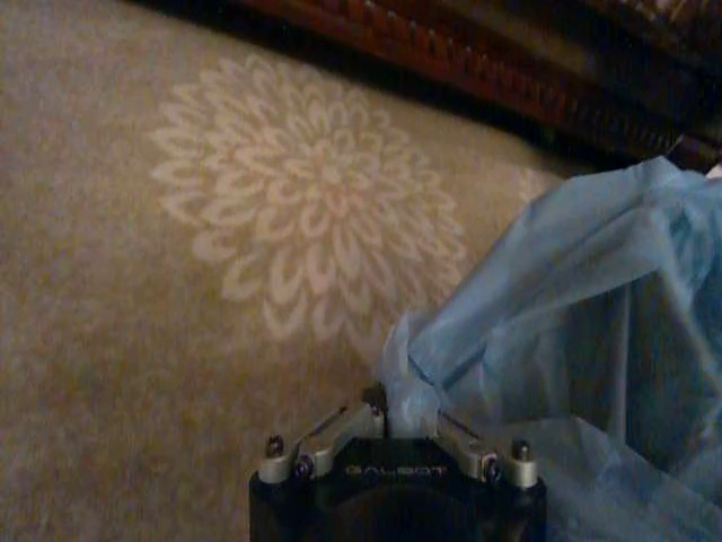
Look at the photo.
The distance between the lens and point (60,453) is 9.9 in.
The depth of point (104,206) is 14.1 in.
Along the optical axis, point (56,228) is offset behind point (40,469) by 3.3 in.
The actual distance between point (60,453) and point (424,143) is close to 24.2 in.
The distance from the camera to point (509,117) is 37.6 in.
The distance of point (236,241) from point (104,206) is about 4.9 in.
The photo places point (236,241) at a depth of 15.8 in.
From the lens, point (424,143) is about 27.4 in away.
